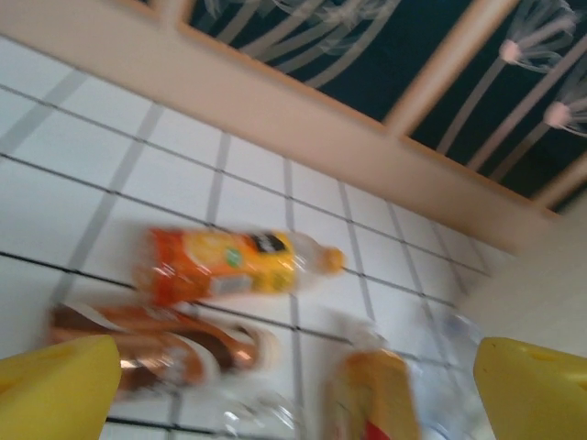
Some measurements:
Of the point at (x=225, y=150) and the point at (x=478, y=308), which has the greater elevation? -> point at (x=478, y=308)
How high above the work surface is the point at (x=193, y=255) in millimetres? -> 60
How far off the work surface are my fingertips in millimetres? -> 194
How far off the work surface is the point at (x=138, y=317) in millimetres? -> 57
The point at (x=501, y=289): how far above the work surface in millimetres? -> 89
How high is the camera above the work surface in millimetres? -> 271
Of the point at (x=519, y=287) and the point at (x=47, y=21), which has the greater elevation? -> point at (x=519, y=287)
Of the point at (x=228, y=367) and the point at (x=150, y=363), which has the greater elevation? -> point at (x=150, y=363)
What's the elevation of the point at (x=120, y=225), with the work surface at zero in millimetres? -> 0
